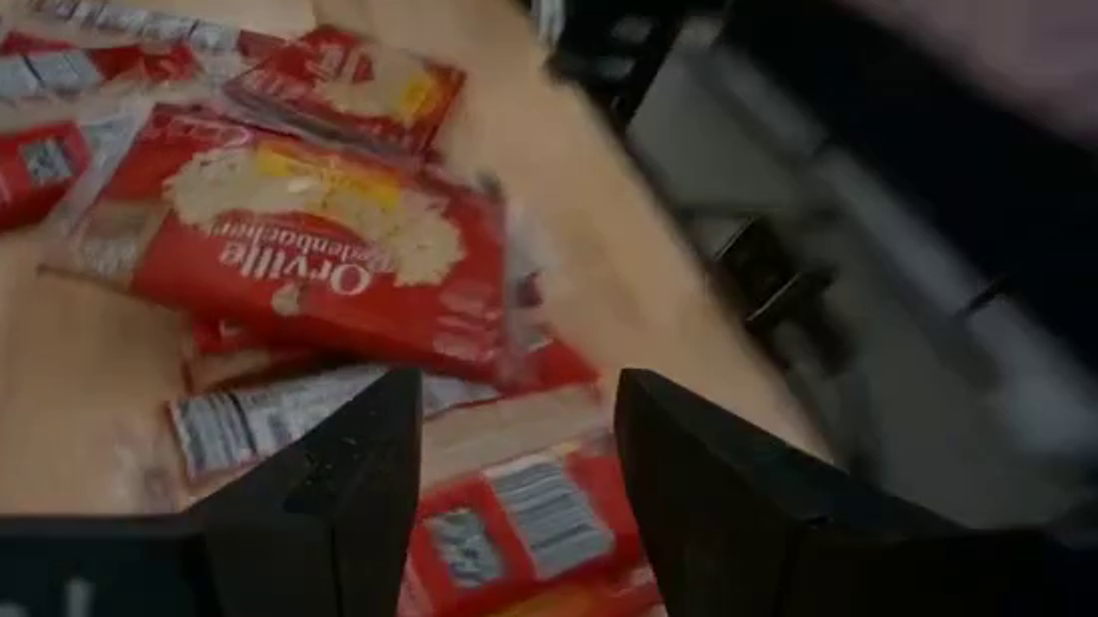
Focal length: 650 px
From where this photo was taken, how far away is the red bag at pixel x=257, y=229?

Roughly 258 millimeters

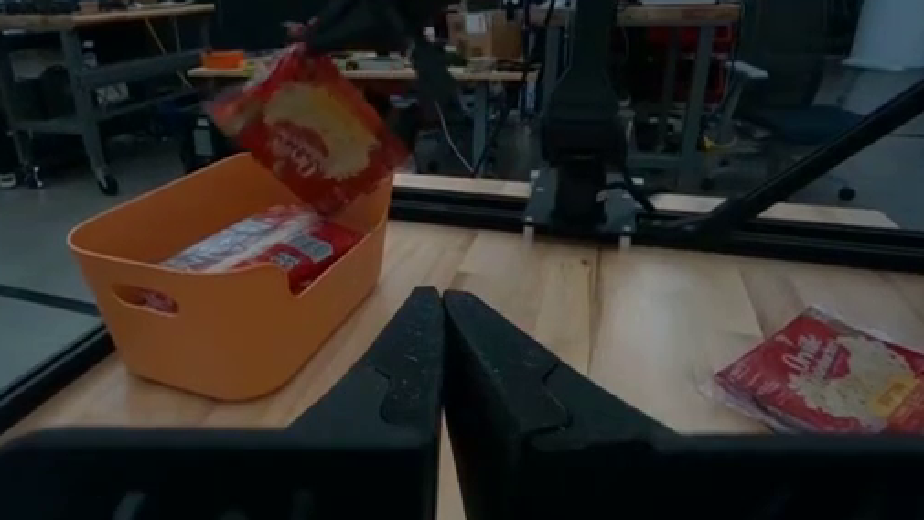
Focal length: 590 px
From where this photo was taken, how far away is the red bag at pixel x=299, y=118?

Roughly 498 millimeters

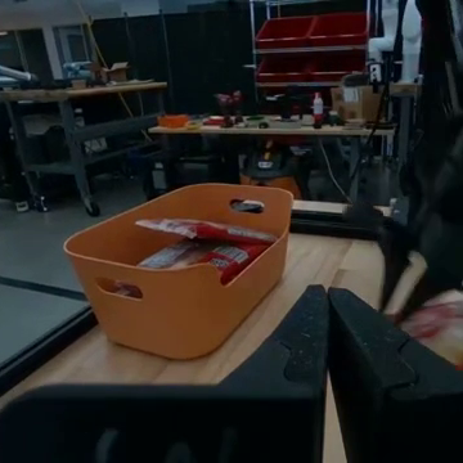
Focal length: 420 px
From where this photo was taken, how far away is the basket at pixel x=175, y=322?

Roughly 426 millimeters

